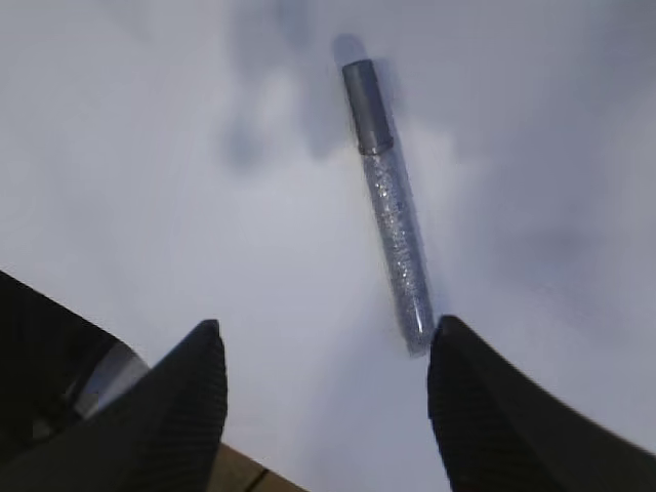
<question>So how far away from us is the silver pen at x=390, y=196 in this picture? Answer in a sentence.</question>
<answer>Relative to the camera, the silver pen at x=390, y=196 sits at a depth of 19.6 centimetres.</answer>
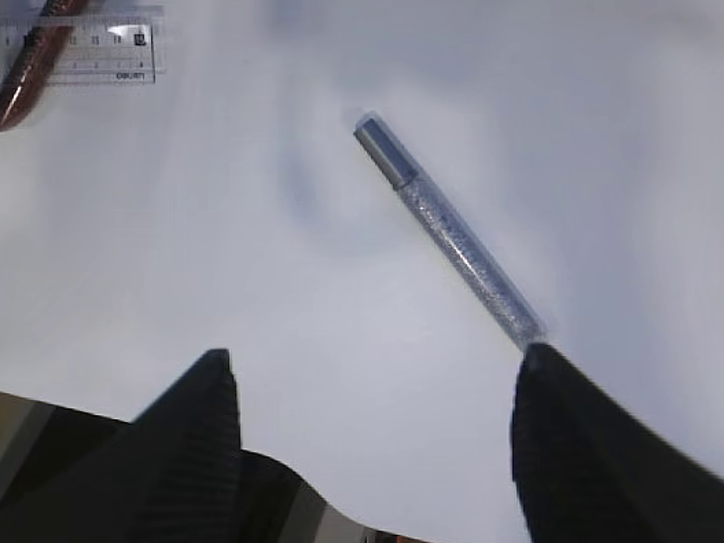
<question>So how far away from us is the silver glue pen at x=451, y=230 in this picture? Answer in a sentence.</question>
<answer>Relative to the camera, the silver glue pen at x=451, y=230 sits at a depth of 29.9 centimetres.</answer>
